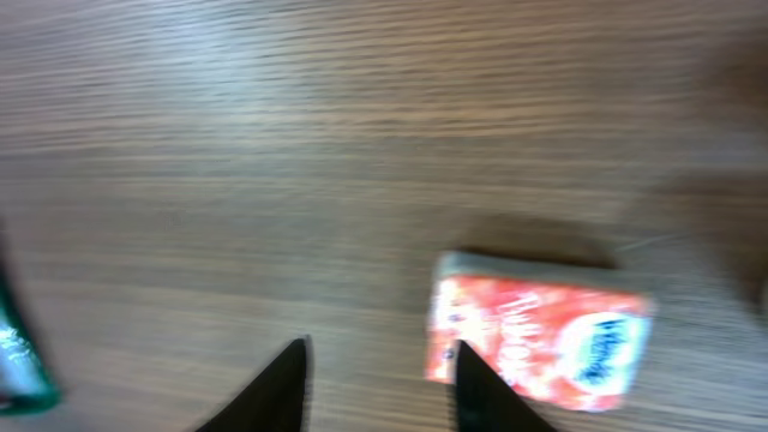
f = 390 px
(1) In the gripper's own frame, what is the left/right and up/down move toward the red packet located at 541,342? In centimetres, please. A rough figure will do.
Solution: right 6 centimetres and down 4 centimetres
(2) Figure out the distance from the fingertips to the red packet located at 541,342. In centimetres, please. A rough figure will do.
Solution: around 8 centimetres
